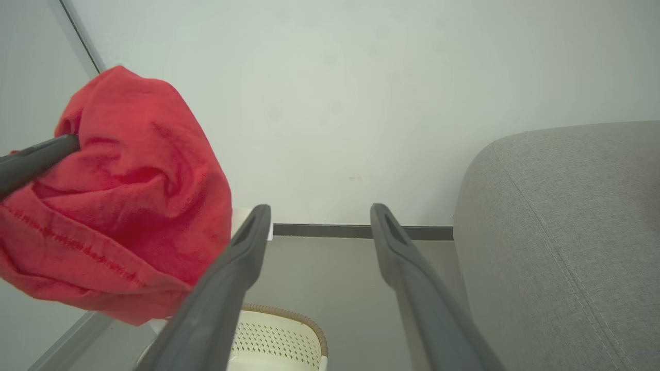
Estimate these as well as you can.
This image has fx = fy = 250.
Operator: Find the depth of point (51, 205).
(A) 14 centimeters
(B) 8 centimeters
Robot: (A)
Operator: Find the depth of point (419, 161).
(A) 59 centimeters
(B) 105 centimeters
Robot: (A)
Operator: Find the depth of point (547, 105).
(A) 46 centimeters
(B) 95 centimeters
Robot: (A)
